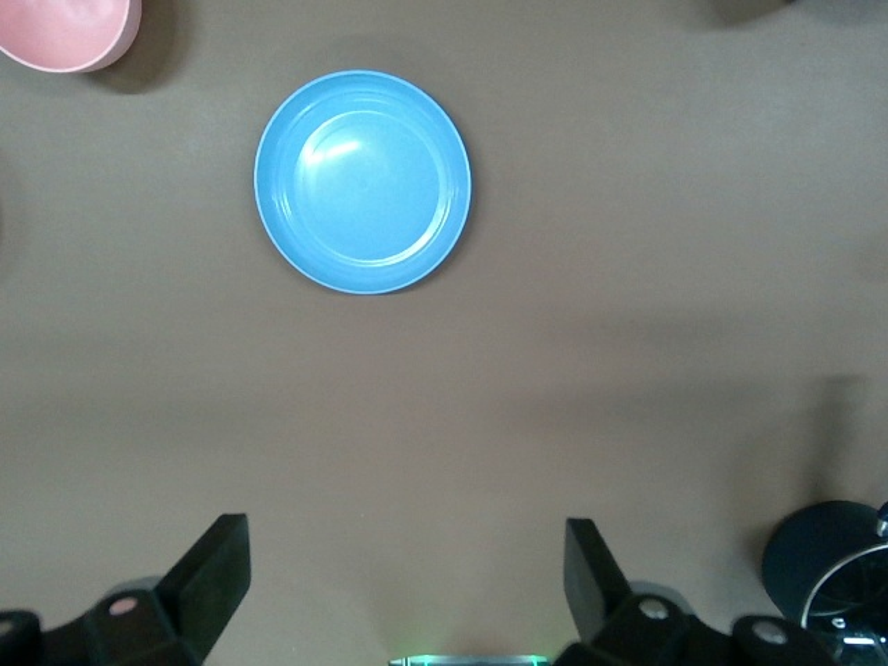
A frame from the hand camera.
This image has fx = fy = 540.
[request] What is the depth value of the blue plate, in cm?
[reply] 50.3 cm
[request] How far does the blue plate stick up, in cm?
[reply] 1.8 cm
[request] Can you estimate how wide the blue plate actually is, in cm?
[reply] 19.8 cm
